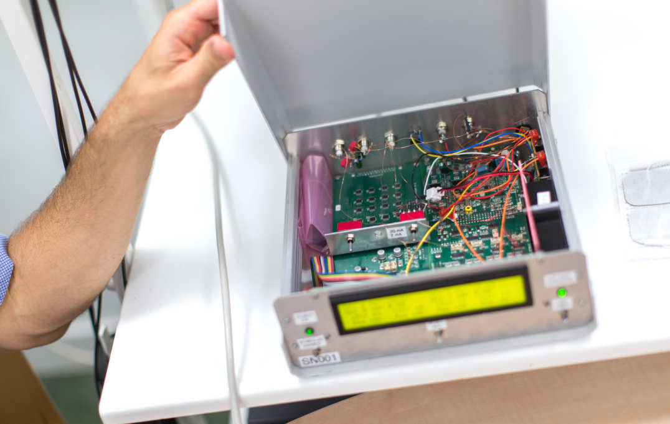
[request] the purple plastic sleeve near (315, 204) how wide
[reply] Close to 3.4 cm.
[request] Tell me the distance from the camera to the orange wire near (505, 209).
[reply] Somewhere near 78.3 cm.
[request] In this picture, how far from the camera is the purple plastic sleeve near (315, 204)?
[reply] Looks like 82.7 cm.
